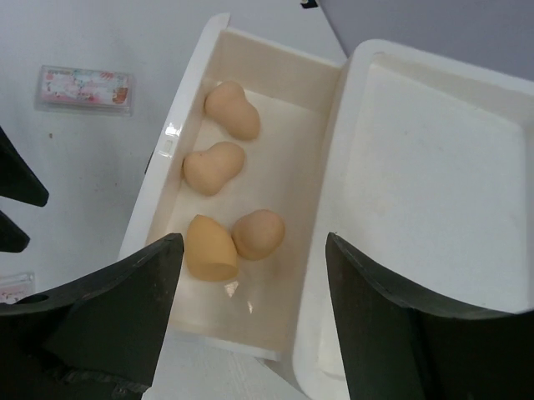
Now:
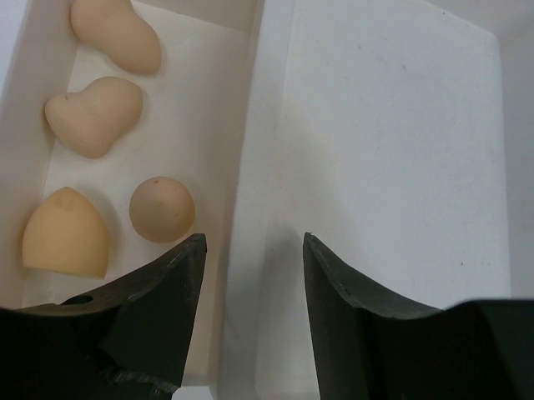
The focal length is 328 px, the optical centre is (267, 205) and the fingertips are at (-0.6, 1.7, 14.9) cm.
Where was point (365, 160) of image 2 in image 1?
[405, 214]
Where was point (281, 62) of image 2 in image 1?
[349, 141]
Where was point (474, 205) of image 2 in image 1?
[497, 259]
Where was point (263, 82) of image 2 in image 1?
[336, 154]
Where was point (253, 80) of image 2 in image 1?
[329, 153]
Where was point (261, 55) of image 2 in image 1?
[336, 137]
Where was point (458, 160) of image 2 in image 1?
[484, 222]
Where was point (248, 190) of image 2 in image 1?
[321, 226]
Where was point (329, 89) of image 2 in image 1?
[381, 161]
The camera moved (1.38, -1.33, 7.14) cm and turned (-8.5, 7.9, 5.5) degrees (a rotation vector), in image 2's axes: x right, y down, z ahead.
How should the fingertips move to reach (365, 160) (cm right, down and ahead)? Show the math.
Match in image 1: (405, 214)
Lens distortion: small, but the parallax is too slight for a reliable depth
Estimated depth ~ 17.5 cm
Right of the camera = (x - centre x) * depth / focal length = (365 - 267) * 17.5 / 328 = 5.2 cm
Down from the camera = (y - centre y) * depth / focal length = (160 - 205) * 17.5 / 328 = -2.4 cm
From the fingertips = (right, down, depth) - fingertips = (5.2, -2.4, 17.5) - (-0.6, 1.7, 14.9) = (5.8, -4.1, 2.6) cm
Is that point where the fingertips would close? no
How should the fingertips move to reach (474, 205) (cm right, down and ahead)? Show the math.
Match in image 1: (497, 259)
Lens distortion: small
With the camera's turn undone = (497, 259) rotated by (8.5, -7.9, -5.5) degrees = (435, 189)
Disparity in x = 435 - 474 = -39 px
Pixels from centre = 435 - 267 = 168 px
Depth = (focal length * move right - pixels from centre * move ahead) / disparity = (328 * 1.38 - 168 * 7.14) / (-39) = (452.64 - 1199.52) / (-39) = -746.88 / (-39) = 19.2 cm
Right of the camera ~ 12.3 cm
Down from the camera ~ 0.0 cm
From the fingertips = (right, down, depth) - fingertips = (12.3, 0.0, 19.2) - (-0.6, 1.7, 14.9) = (12.9, -1.7, 4.3) cm
Is that point where the fingertips would close? no
